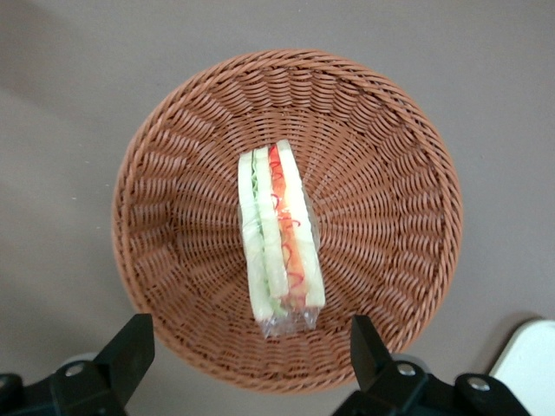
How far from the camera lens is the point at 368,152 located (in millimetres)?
312

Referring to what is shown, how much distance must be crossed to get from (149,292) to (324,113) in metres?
0.224

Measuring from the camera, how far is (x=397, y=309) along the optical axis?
11.83 inches

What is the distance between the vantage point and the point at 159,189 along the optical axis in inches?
11.92

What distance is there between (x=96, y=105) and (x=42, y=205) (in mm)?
113

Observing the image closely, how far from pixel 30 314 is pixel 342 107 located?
1.207ft

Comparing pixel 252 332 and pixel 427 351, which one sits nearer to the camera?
pixel 252 332

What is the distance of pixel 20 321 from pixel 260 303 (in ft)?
0.944

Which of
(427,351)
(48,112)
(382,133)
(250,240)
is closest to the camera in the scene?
(250,240)

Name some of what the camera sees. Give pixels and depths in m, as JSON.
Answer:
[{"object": "triangular white-bread sandwich", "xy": [279, 234], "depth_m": 0.234}]

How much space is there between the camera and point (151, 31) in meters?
0.310

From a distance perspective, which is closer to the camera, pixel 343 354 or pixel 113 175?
pixel 343 354

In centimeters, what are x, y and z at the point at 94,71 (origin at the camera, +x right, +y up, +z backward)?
(-17.4, 13.3, -31.4)

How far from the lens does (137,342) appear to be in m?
0.131

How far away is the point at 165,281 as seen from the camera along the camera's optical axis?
30.9 centimetres

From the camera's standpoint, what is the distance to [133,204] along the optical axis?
0.284 meters

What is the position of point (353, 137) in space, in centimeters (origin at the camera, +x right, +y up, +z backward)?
(6.8, 7.0, -31.1)

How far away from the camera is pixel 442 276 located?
10.90 inches
